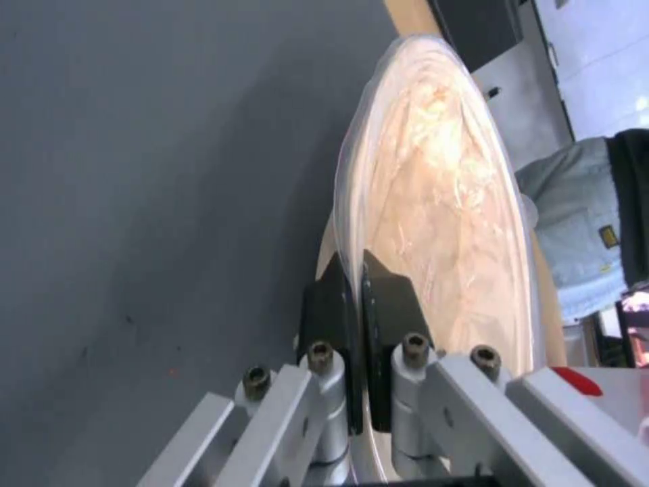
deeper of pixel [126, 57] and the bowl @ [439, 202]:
The bowl @ [439, 202]
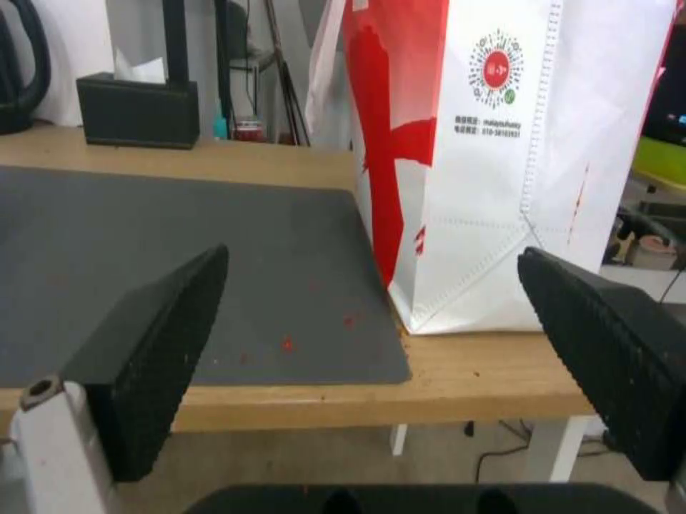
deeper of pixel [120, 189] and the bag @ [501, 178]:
Pixel [120, 189]
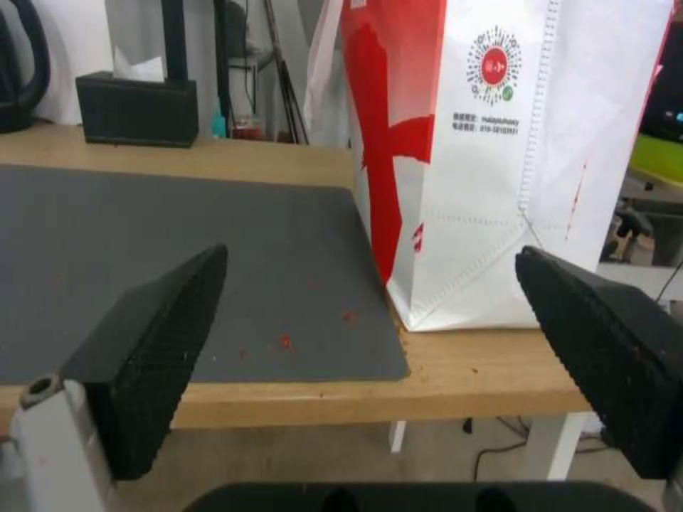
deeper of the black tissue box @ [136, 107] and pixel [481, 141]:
The black tissue box @ [136, 107]
